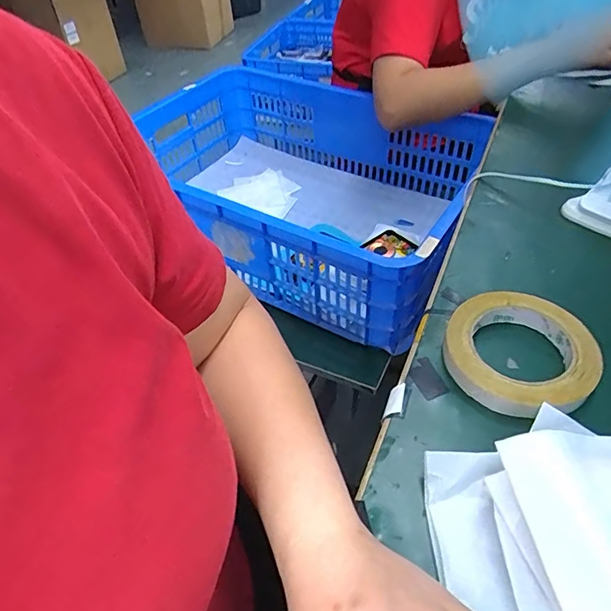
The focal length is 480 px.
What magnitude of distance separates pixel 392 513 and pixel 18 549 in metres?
0.225

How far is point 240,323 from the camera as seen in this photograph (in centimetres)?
37.2

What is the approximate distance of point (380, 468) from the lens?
0.340 m

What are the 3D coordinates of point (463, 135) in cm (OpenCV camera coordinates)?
(26.5, -28.5, 79.9)

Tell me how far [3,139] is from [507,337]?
0.386m

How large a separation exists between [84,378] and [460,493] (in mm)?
249

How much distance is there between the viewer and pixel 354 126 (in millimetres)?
946

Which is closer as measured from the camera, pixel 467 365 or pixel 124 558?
pixel 124 558

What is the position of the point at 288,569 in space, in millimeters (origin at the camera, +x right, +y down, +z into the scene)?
(-9, 143, 258)

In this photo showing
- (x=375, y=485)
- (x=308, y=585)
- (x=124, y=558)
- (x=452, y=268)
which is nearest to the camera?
(x=124, y=558)

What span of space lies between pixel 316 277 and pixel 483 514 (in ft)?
1.304

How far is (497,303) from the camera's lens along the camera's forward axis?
1.372 ft

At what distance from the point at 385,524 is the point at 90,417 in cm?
20.9

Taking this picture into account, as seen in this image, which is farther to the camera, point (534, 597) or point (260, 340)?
point (260, 340)

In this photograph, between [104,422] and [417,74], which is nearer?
[104,422]

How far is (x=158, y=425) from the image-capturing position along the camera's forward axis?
215mm

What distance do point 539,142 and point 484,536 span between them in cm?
57.5

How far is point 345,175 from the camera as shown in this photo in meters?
0.997

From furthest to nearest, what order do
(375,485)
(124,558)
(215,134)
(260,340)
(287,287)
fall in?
1. (215,134)
2. (287,287)
3. (260,340)
4. (375,485)
5. (124,558)

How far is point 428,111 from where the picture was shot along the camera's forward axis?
850mm

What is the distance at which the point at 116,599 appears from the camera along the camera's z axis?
18.4 cm

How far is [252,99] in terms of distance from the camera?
1.035 meters

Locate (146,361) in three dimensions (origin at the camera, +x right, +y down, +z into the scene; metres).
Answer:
(-0.070, 0.025, 0.211)
